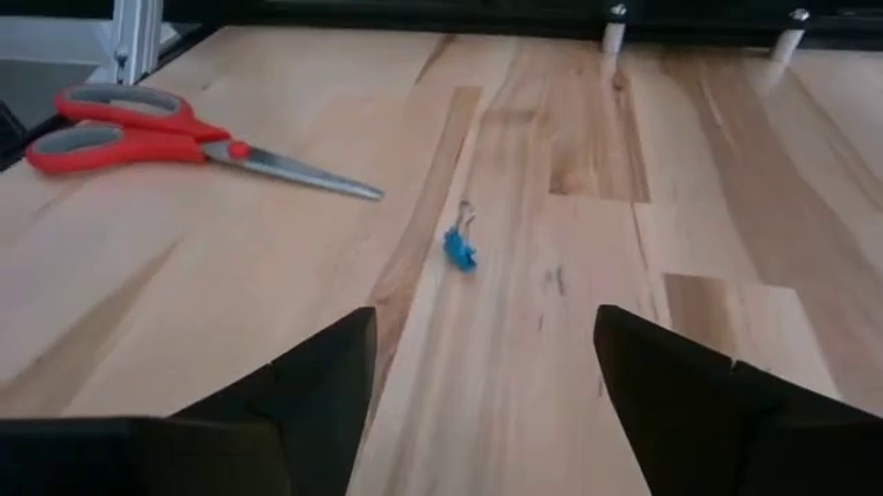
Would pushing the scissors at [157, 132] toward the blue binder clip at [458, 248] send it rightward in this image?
yes
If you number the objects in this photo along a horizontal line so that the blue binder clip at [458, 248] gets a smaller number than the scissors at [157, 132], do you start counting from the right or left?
right
